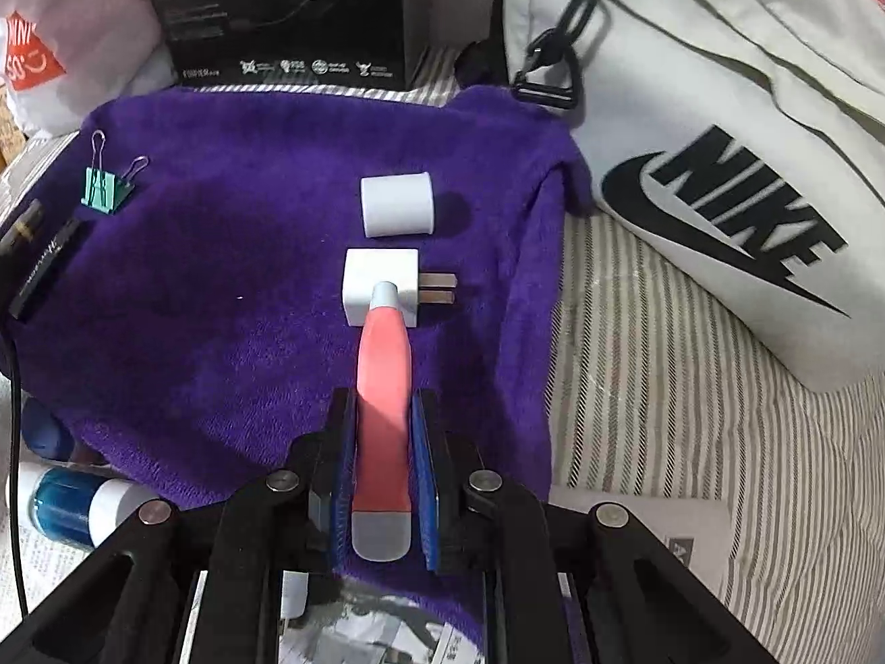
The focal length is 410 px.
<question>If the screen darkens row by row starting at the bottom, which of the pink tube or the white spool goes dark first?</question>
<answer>the pink tube</answer>
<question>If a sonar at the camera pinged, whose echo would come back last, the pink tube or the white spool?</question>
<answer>the white spool</answer>
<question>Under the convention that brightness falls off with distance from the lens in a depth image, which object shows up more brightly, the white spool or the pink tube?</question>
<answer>the pink tube</answer>
